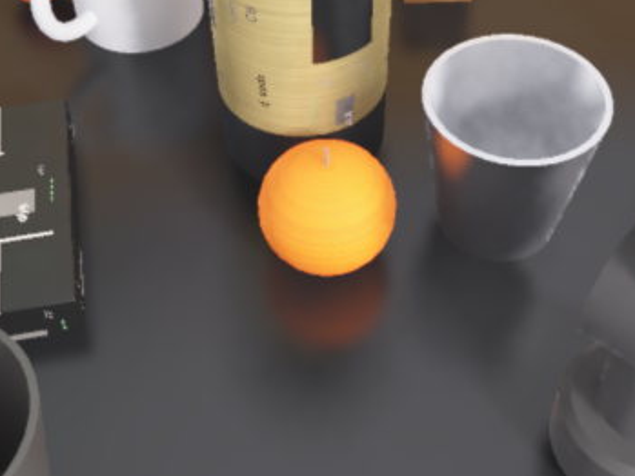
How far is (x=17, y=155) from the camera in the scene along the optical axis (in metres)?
0.53

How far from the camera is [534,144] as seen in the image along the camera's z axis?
1.722 ft

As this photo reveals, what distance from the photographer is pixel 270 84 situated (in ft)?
1.60

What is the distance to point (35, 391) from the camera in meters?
0.36

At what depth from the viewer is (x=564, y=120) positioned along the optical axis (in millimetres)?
502

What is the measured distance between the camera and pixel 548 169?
445mm

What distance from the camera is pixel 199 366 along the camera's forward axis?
480mm

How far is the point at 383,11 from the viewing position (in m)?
0.48

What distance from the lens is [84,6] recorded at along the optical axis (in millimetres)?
599
